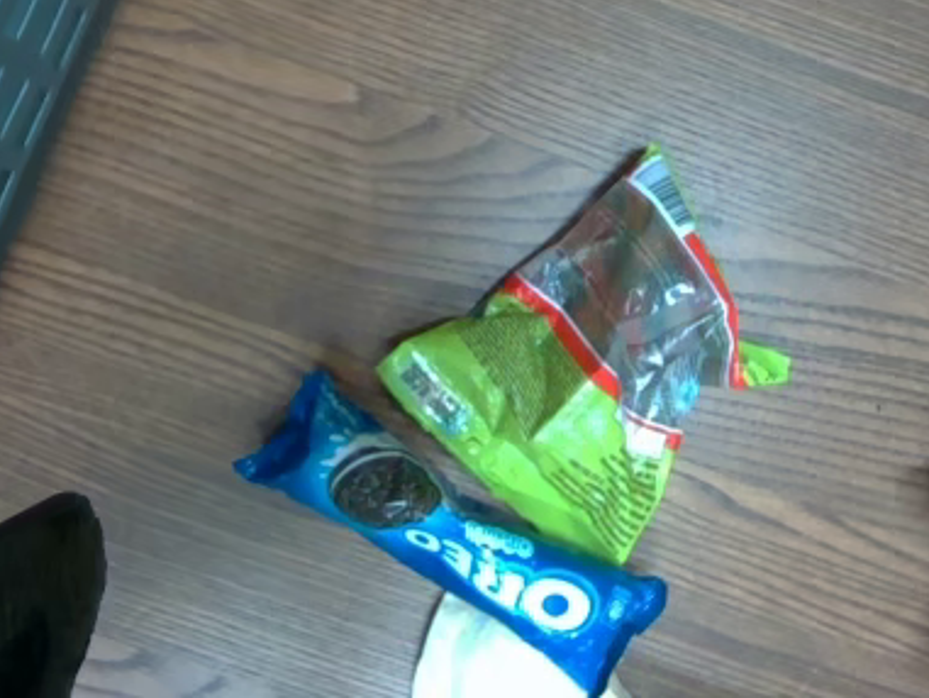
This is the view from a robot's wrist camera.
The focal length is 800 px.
In a NumPy image array indexed as img[row, col] with row 0 at the top, is the row index of the blue Oreo pack smaller than that of the barcode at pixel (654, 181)? -> No
Seen from the camera, does reaching the blue Oreo pack from its right put the hand between the barcode and the blue Oreo pack? -> Yes
To pass between the blue Oreo pack and the barcode without going around either, which side of the barcode should the fingers skim past, right or left? -> Left
